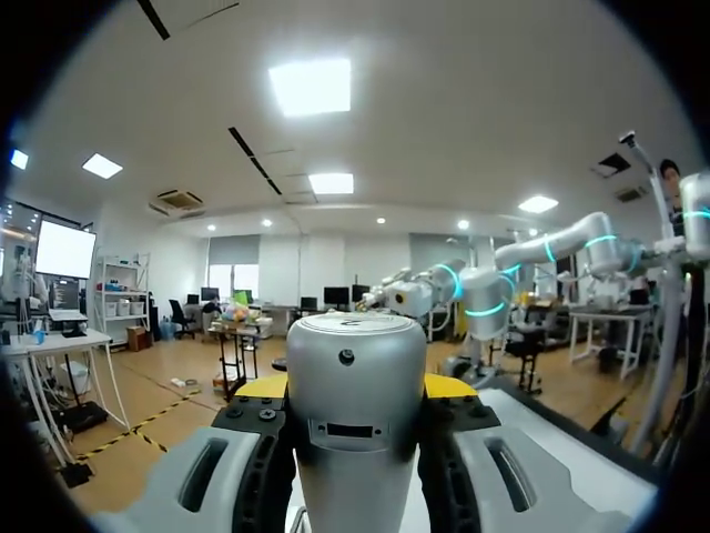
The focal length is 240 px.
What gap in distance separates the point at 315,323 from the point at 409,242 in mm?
4815

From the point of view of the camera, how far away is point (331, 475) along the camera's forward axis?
0.064 metres

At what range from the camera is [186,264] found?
433.5 cm

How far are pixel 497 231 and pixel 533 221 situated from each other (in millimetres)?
901

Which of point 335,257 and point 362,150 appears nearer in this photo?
point 362,150

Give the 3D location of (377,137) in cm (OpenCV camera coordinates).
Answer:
(17.7, -141.6, 212.5)

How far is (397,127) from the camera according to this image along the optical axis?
1942 millimetres

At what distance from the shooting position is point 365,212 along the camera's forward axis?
4138 millimetres

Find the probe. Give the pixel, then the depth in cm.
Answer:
(356, 400), 6.8 cm

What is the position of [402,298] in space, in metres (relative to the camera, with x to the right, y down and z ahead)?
(0.089, 0.051, 0.499)

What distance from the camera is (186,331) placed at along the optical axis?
397.2 cm

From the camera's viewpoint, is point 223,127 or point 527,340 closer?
point 223,127

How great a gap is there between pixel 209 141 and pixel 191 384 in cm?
266.6

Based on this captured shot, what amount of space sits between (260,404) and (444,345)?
4380mm

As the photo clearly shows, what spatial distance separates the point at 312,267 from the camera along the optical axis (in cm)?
467.4

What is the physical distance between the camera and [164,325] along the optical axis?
3.418 metres

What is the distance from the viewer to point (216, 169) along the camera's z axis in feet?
7.828

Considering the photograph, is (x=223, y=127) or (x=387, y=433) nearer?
(x=387, y=433)
